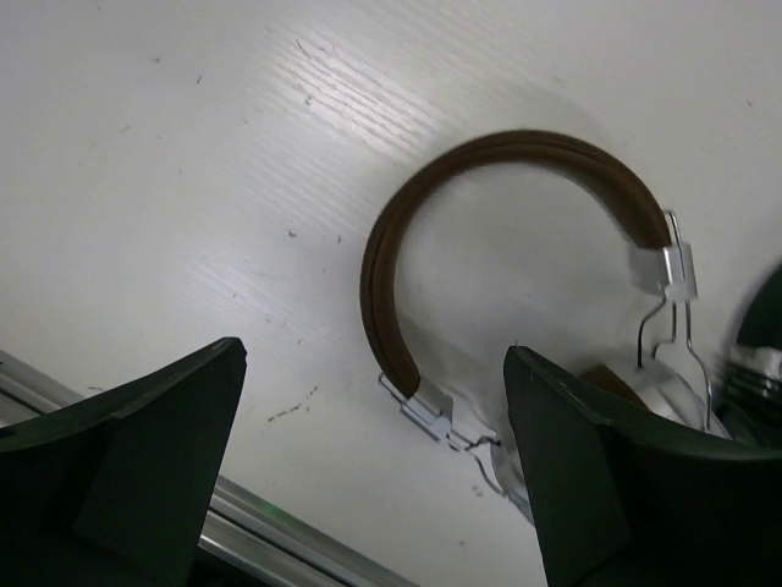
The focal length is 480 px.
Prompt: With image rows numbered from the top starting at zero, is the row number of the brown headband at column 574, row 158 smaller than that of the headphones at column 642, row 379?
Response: Yes.

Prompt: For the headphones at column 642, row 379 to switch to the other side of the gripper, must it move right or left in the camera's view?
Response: Left.

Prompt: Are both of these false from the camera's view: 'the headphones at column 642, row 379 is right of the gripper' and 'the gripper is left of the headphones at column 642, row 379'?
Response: No.

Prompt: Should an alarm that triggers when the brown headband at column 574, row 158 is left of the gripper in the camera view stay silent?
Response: Yes.

